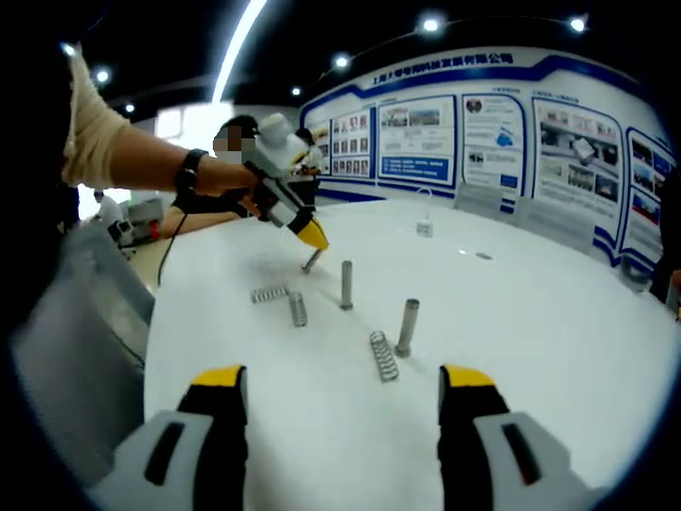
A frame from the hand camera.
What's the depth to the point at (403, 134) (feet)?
7.7

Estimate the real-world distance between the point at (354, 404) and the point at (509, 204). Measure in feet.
7.2

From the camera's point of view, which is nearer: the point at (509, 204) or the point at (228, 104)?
point at (509, 204)

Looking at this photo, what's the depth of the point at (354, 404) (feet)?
0.5

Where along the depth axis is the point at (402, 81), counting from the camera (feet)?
6.7

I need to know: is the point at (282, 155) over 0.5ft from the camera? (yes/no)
yes

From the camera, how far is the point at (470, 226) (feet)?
2.3

